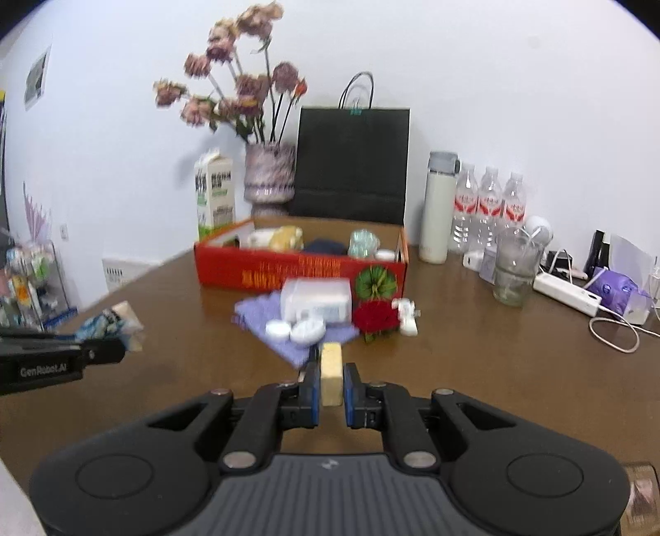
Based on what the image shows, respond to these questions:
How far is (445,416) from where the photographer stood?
0.076m

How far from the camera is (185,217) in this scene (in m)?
0.916

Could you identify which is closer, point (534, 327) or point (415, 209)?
point (534, 327)

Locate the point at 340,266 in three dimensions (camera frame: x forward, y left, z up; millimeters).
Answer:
(414, -11, 41)

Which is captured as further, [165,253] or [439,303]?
[165,253]

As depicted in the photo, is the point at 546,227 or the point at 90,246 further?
the point at 90,246

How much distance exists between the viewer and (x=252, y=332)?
14.31 inches

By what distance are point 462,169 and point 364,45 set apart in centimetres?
40.6

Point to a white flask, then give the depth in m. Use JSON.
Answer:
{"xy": [438, 206], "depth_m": 0.578}

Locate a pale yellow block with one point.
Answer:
(331,371)

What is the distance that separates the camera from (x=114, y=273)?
1.112m

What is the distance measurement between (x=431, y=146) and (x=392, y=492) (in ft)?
2.519

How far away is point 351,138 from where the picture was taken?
23.88 inches

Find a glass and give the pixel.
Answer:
(514, 272)

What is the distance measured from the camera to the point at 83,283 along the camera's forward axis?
1232 mm

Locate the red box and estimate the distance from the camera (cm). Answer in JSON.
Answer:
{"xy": [301, 270], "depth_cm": 42.7}

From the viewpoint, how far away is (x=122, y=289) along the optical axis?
467 millimetres

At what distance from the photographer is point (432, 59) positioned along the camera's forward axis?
1.817 feet

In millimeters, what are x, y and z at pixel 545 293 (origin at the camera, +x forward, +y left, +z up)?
(499, -420, 7)

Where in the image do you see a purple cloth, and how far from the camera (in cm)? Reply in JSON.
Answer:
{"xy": [264, 318], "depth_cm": 37.9}

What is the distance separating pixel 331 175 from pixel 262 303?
0.380 meters

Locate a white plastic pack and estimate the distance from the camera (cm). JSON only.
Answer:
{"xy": [316, 303], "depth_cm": 35.5}

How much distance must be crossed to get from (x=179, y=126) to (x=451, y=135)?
0.807 m
